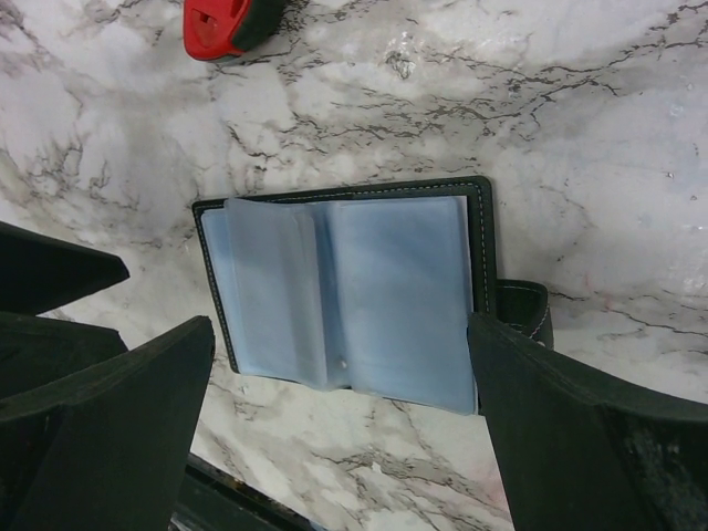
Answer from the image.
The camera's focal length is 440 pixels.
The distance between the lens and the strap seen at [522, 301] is 16.7 centimetres.
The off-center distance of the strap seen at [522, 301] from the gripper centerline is 7.0 centimetres to the right.
